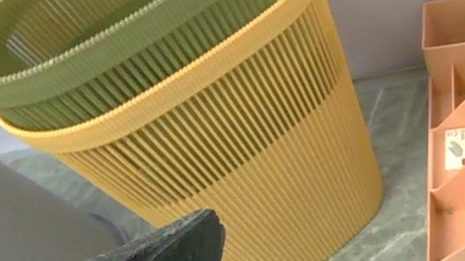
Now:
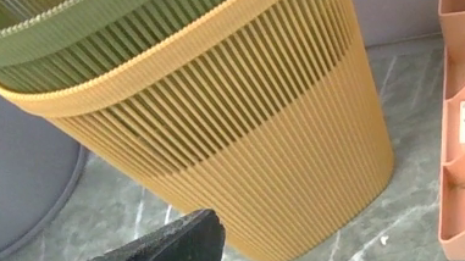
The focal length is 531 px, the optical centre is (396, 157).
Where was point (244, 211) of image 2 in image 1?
[239, 240]
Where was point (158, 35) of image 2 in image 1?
[159, 75]
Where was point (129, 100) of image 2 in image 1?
[132, 135]
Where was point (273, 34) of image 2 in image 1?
[267, 71]
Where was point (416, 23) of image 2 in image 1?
[401, 57]
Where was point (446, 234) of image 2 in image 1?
[434, 258]
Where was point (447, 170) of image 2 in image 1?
[434, 196]
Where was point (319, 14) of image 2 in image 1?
[309, 51]
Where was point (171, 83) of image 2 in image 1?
[171, 118]
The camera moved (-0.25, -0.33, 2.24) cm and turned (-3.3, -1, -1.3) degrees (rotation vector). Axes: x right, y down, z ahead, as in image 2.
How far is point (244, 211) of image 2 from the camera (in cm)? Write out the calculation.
Same point in image 1: (239, 240)
Lens distortion: small
Corrected for the turn = (239, 240) rotated by (3.3, 1, 1.3) degrees = (249, 205)
Disparity in y = 205 - 211 = -6 px, too small to triangulate
Estimated depth ≈ 44.7 cm
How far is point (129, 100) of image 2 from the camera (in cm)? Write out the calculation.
Same point in image 1: (132, 135)
Lens distortion: small
Corrected for the turn = (132, 135) rotated by (3.3, 1, 1.3) degrees = (143, 99)
Disparity in x = 143 - 129 = 14 px
Pixels from centre = 143 - 396 = -253 px
Depth = (focal length · move right - pixels from centre · move ahead) / disparity = (531 · (-0.25) - (-253) · 2.24) / 14 = (-132.75 - (-566.72)) / 14 = 433.97 / 14 = 31.0 cm
